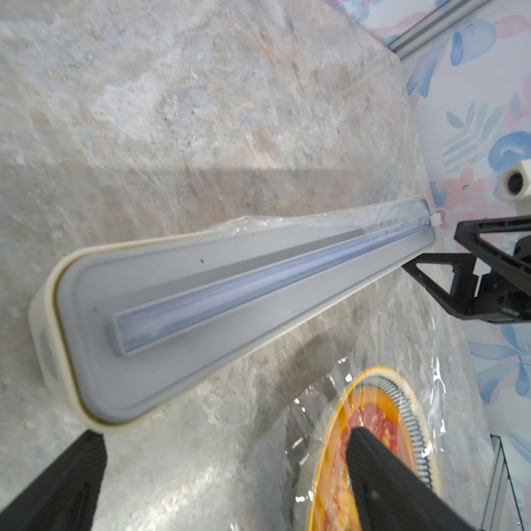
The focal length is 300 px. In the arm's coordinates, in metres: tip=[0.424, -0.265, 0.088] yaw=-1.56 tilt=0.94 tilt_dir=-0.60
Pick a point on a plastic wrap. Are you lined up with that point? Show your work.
Plastic wrap: pixel (310, 414)
Spot straight below the gripper: (139, 407)
Gap right in the picture: about 0.141 m
Gap up in the picture: about -0.019 m
Picture right, in the arm's axes = (cos(yaw), sin(yaw)) = (cos(-1.56), sin(-1.56)) = (0.011, -1.000)
Picture up, in the arm's axes = (-sin(yaw), cos(yaw)) = (1.000, 0.011)
Move = gap right * picture right + gap up * picture up = 0.141 * (0.011, -1.000) + (-0.019) * (1.000, 0.011) = (-0.017, -0.141) m
Goal = tip + move = (0.424, -0.265) + (-0.017, -0.141) = (0.407, -0.406) m
Length of the move = sqrt((-0.017)^2 + (-0.141)^2) = 0.142 m
Lined up (within 0.02 m)? 0.142 >= 0.02, so no
